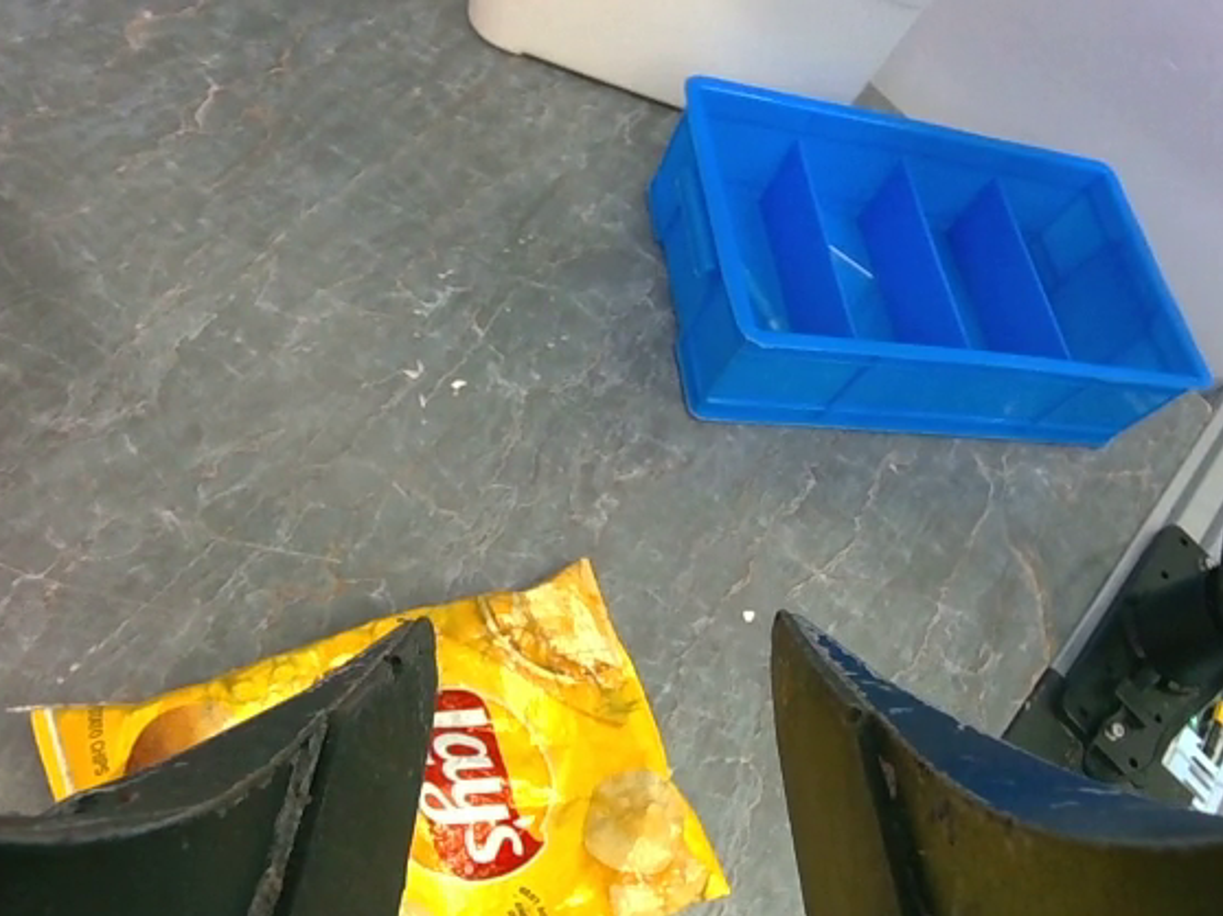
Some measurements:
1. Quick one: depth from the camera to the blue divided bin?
609 millimetres
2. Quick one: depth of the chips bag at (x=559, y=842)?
372 millimetres
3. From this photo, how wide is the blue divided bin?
210 millimetres
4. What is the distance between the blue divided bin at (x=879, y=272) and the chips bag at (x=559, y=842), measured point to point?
450 millimetres
